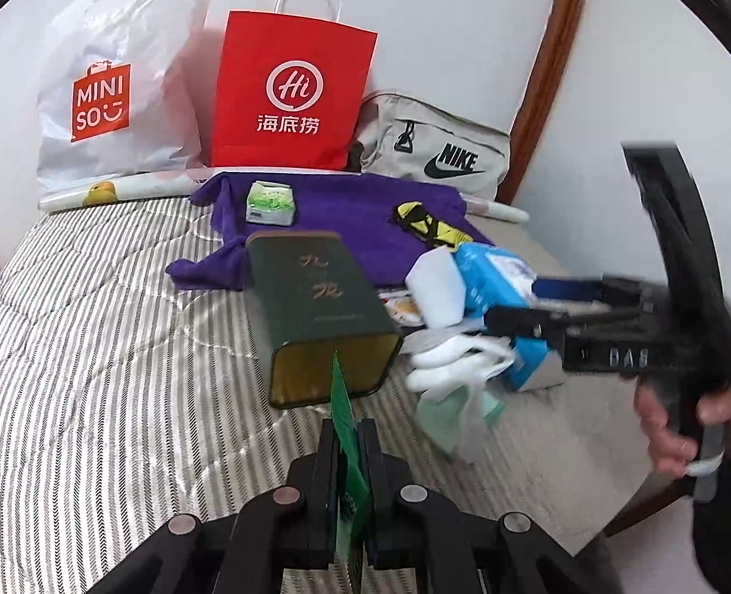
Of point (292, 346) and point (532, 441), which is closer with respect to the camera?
point (292, 346)

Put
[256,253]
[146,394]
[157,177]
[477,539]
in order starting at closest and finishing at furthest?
[477,539], [146,394], [256,253], [157,177]

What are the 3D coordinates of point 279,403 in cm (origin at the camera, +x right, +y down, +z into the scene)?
(-5.4, 6.6, 19.7)

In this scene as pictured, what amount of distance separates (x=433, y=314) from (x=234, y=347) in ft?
0.512

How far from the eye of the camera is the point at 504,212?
648mm

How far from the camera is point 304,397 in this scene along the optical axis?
201mm

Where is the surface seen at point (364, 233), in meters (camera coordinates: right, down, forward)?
(-0.001, -0.078, 0.411)

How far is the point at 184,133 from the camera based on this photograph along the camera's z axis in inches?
15.20

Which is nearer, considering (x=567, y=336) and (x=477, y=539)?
(x=477, y=539)

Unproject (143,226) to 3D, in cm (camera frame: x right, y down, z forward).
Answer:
(-25.3, -9.1, 32.2)

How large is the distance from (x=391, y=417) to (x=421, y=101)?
541 millimetres

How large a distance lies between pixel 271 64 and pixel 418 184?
29.5 centimetres

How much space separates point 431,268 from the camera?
0.945 ft

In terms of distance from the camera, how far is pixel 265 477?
0.535 feet

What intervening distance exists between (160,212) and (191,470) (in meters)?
0.332

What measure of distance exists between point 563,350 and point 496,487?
12.6 centimetres

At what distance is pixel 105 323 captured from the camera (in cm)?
20.9

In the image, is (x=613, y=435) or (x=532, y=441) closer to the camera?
(x=532, y=441)

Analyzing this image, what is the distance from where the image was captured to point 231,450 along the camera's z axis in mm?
169

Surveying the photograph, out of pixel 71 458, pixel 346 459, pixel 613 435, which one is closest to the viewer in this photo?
pixel 346 459

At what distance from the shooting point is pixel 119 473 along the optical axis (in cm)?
13.2

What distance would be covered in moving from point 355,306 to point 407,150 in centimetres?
43.6

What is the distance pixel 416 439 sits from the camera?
0.211 metres
